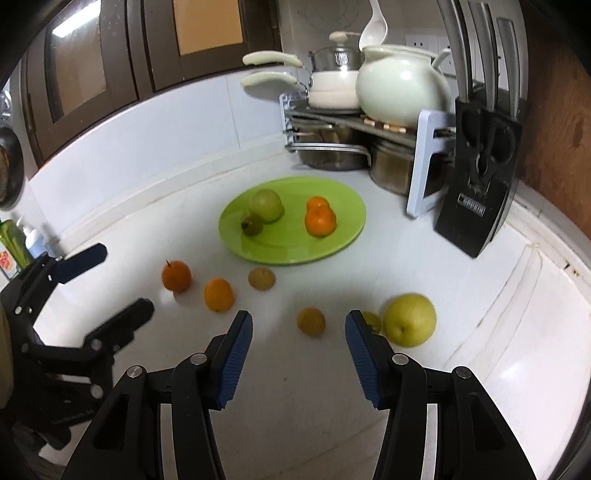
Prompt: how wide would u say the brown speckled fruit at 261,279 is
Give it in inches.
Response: Best guess: 1.2 inches.

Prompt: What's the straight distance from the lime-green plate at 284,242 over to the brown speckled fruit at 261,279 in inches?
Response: Straight line: 3.1 inches.

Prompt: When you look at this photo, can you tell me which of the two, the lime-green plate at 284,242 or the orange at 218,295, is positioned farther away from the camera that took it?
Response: Farther: the lime-green plate

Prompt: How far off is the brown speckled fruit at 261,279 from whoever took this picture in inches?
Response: Roughly 9.6 inches from the viewpoint.

